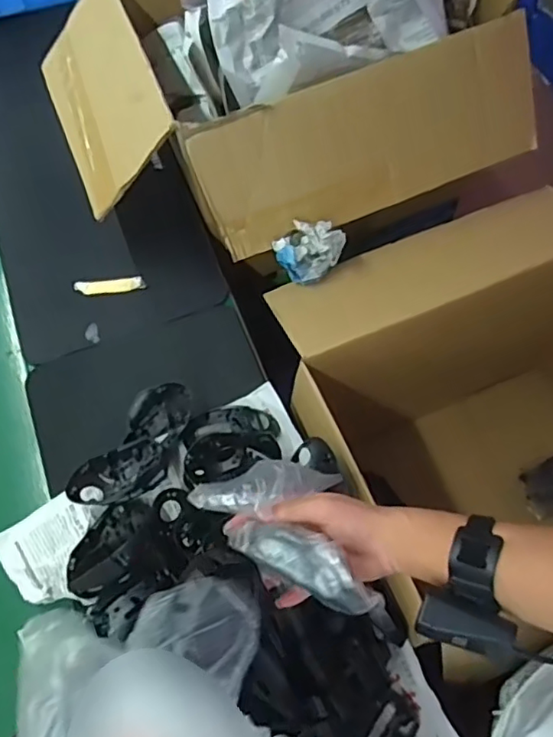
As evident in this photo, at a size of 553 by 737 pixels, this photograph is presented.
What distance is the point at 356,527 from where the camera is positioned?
0.483 m

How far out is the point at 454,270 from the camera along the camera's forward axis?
32.89 inches

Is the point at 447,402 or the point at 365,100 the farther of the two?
the point at 447,402

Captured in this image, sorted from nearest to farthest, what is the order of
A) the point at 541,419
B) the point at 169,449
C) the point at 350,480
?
the point at 350,480 → the point at 169,449 → the point at 541,419

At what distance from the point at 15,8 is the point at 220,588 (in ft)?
3.966

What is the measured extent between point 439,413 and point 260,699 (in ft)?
2.256

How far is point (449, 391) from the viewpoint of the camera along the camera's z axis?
3.577 feet

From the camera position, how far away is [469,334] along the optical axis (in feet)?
3.394

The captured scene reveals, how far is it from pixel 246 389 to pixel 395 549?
360mm

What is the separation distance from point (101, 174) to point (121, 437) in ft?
1.211

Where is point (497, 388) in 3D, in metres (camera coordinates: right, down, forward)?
(0.401, 0.036, 1.051)

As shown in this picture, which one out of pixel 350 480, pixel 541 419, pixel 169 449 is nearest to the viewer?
pixel 350 480

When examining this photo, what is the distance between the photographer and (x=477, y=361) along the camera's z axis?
41.19 inches

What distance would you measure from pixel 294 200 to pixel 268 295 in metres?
0.137

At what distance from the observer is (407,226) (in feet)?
3.995

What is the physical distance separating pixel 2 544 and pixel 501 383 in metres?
0.822

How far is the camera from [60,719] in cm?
35.9

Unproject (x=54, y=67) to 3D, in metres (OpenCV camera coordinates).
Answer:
(-0.343, -0.466, 0.946)

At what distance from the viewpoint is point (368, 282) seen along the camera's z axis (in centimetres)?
86.8

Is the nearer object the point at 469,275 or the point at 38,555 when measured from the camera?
the point at 38,555

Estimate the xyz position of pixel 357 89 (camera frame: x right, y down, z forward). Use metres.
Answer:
(0.104, -0.357, 0.760)

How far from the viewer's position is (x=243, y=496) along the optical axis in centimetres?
48.2

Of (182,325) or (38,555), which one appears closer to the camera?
(38,555)
